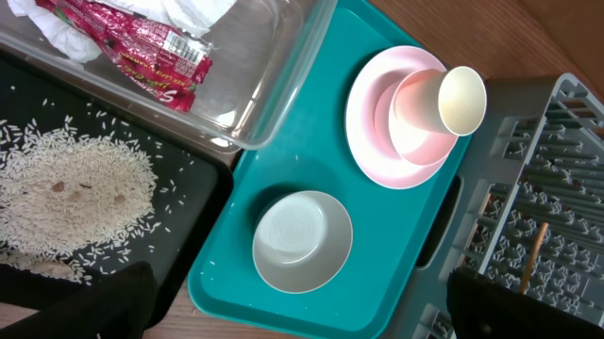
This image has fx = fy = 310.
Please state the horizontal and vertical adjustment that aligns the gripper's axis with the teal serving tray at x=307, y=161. right: 0.5 cm; down: 8.5 cm
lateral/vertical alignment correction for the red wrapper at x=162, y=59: left: 11.9 cm; up: 4.3 cm
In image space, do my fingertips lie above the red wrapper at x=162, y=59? no
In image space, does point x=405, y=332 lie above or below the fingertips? below
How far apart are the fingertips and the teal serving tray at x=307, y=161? 28.8 cm
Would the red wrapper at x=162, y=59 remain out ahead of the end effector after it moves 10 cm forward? yes
